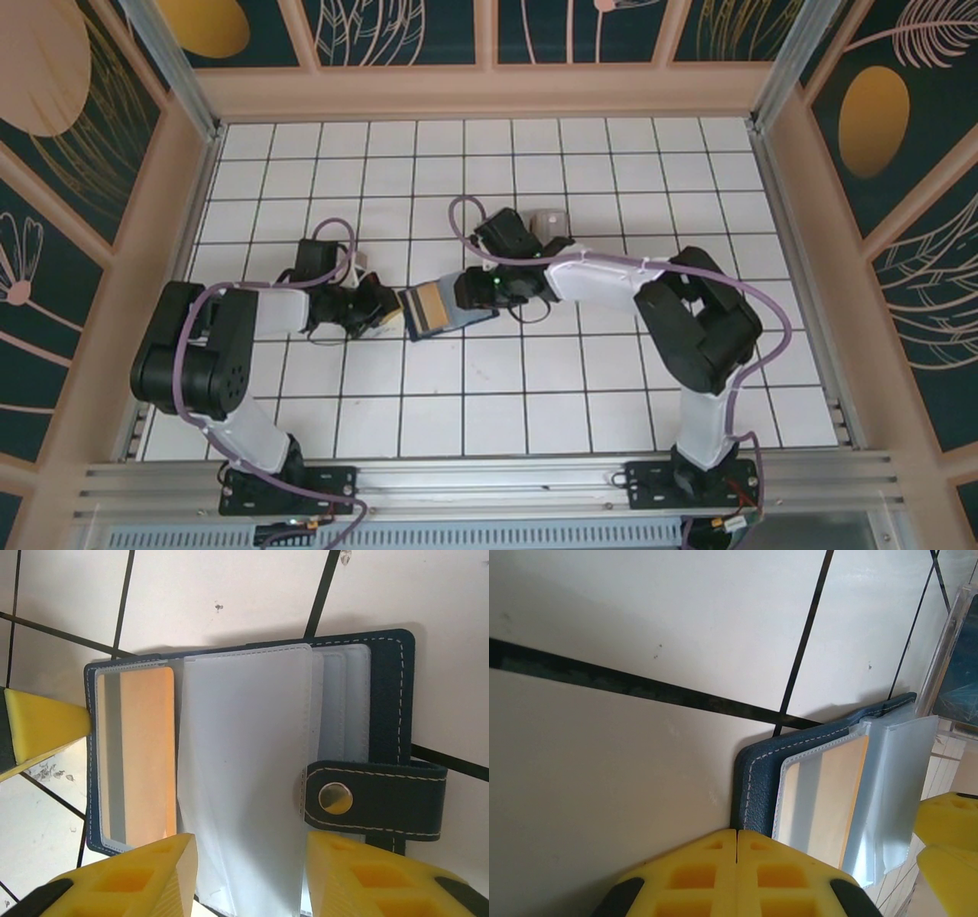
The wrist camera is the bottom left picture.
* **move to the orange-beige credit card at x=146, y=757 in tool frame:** 4.7cm to the left, 0.2cm up, 5.1cm forward.
